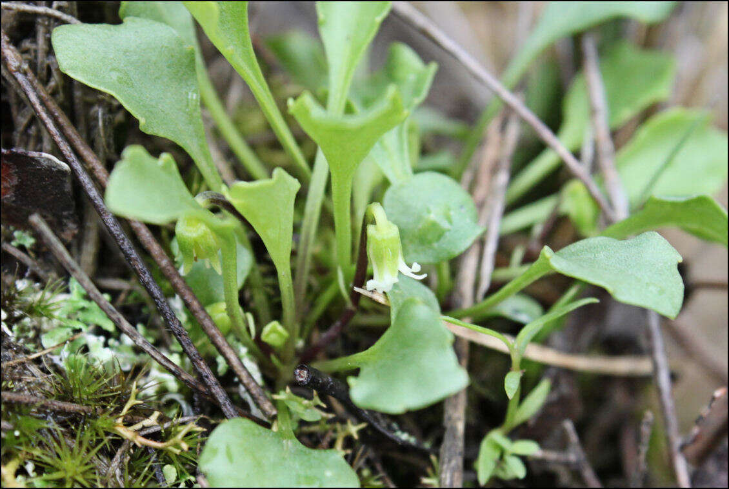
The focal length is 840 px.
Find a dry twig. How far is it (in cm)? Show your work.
Location: (566, 359)
Edges: (446, 326), (650, 373)
Size in the image = sqrt((650 - 446)^2 + (373 - 326)^2) = 209 px
Physical size: about 2.6 cm
Depth = focal length * physical size / size in the image = 840 * 2.6 / 209 = 10.4 cm
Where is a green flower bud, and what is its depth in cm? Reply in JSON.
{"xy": [386, 252], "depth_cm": 7.6}
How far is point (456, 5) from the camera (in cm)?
13.9
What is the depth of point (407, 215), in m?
0.085
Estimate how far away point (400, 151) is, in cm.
9.3
